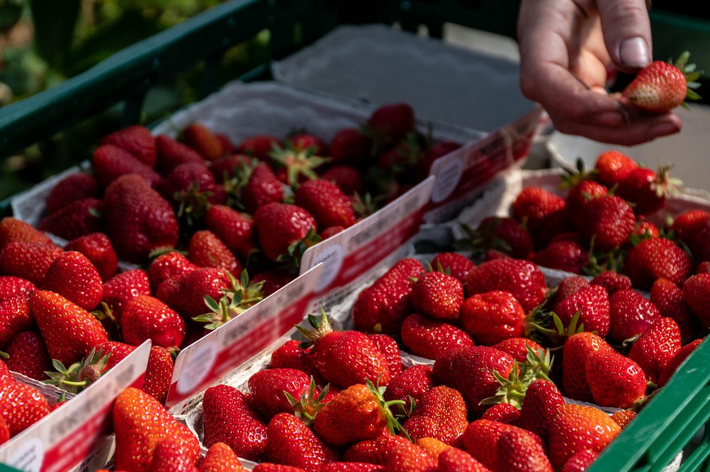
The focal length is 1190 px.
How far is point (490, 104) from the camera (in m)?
0.84
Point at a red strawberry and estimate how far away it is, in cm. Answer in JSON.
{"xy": [138, 219], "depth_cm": 63.5}
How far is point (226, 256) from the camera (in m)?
0.63
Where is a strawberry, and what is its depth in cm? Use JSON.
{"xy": [344, 355], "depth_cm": 54.5}
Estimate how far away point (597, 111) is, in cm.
62.2
